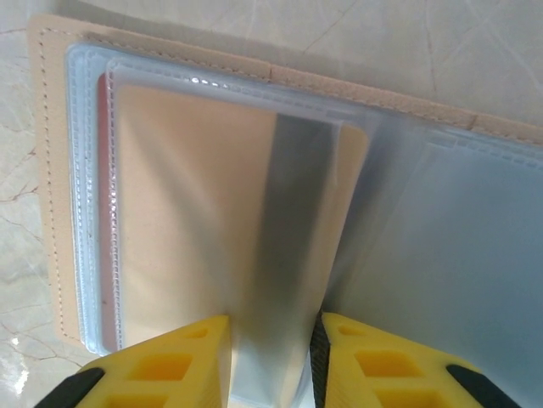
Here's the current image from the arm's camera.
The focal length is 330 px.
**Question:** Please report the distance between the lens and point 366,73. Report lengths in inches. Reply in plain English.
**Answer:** The camera is separated from point 366,73 by 3 in.

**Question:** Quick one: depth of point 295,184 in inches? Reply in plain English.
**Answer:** Looking through the camera, point 295,184 is about 3 in away.

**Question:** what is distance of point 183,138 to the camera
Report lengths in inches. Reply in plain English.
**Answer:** From the viewpoint of this photo, point 183,138 is 3 in away.

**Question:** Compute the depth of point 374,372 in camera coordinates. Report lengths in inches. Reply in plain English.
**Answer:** Point 374,372 sits 3 in from the camera.

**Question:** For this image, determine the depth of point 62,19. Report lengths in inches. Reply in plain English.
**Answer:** The camera sees point 62,19 at a depth of 3 in.

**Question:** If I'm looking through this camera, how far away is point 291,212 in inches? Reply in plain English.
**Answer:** In this image, the depth of point 291,212 is roughly 3 in.

